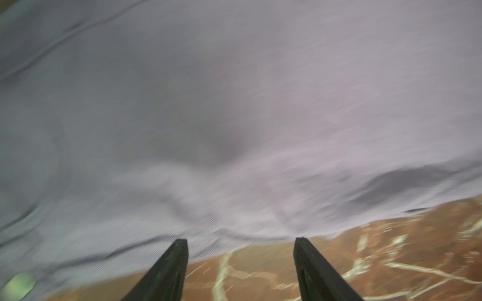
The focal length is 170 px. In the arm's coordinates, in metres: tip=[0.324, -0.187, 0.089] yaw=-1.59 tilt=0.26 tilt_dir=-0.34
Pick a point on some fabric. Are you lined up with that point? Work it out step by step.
Fabric: at (228, 124)
Going straight down, the gripper lands at: (234, 187)
Error right in the picture ~ -0.004 m
Error up in the picture ~ 0.057 m
Picture right, in the arm's axes = (cos(yaw), sin(yaw)) = (cos(-1.59), sin(-1.59)) = (-0.019, -1.000)
Picture up, in the arm's axes = (-sin(yaw), cos(yaw)) = (1.000, -0.019)
Move = error right * picture right + error up * picture up = -0.004 * (-0.019, -1.000) + 0.057 * (1.000, -0.019) = (0.057, 0.003) m
Goal = tip + move = (0.324, -0.187) + (0.057, 0.003) = (0.381, -0.184) m
Length of the move = sqrt(0.057**2 + 0.003**2) = 0.057 m
Lined up (within 0.02 m)? 0.057 >= 0.02, so no
